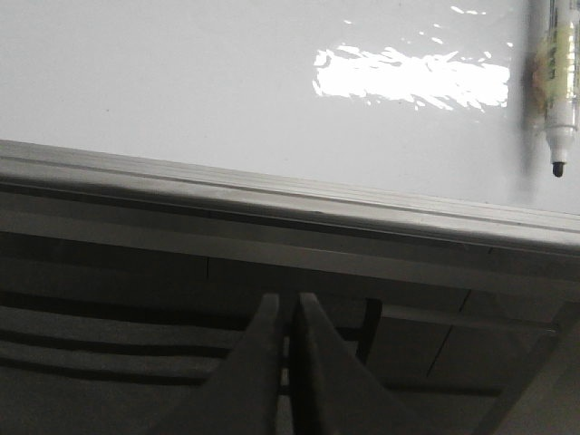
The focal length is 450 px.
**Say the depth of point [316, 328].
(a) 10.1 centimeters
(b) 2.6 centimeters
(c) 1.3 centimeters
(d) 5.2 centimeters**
a

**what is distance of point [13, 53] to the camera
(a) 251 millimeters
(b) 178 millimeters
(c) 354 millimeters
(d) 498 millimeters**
a

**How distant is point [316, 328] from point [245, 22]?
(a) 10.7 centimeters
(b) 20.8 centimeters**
b

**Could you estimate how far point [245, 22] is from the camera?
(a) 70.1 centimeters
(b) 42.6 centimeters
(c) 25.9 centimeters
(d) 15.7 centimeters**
c

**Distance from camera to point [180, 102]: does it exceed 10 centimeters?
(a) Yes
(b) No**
a

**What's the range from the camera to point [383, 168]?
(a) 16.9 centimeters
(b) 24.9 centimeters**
b

